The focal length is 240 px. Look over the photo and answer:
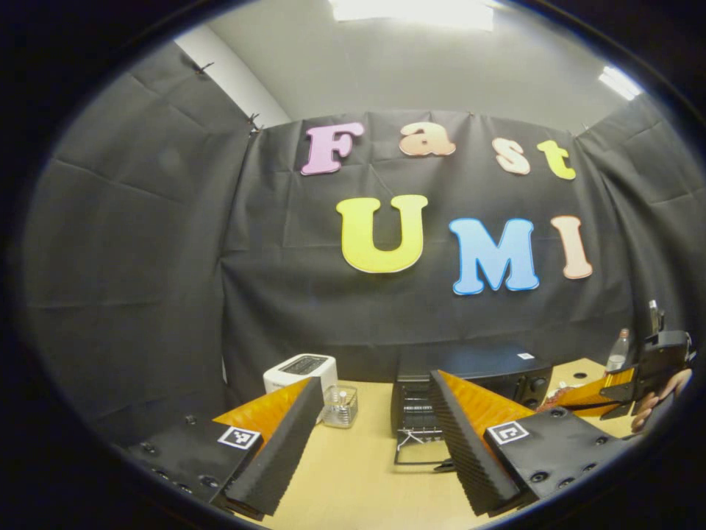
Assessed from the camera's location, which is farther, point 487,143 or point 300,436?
point 487,143

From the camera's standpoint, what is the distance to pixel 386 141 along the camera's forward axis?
97.6 cm

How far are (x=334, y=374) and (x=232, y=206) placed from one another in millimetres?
883

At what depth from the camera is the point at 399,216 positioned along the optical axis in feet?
2.868

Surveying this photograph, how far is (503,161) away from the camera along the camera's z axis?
838 mm

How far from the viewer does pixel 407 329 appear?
0.777 m

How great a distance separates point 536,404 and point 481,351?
9.31 inches

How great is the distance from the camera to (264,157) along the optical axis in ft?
3.428

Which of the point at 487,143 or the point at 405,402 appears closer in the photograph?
the point at 405,402

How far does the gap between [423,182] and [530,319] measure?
758 millimetres

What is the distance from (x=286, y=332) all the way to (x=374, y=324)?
34.1 centimetres

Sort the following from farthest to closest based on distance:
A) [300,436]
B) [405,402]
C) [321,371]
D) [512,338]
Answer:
[512,338] → [321,371] → [405,402] → [300,436]

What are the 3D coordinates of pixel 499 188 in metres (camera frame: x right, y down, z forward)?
(0.621, -0.381, 0.816)

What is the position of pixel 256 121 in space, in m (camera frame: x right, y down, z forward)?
(-0.716, -1.173, 1.290)

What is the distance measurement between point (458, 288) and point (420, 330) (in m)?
0.214

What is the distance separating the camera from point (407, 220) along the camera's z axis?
0.851 meters

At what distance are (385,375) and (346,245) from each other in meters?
0.565

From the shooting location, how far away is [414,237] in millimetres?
834

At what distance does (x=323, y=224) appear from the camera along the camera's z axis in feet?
2.989

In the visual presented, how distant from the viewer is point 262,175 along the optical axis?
101.4cm

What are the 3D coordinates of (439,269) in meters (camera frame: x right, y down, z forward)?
(0.307, 0.019, 0.796)

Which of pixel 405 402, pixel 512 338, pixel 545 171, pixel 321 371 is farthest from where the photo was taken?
pixel 545 171

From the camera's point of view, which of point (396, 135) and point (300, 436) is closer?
point (300, 436)
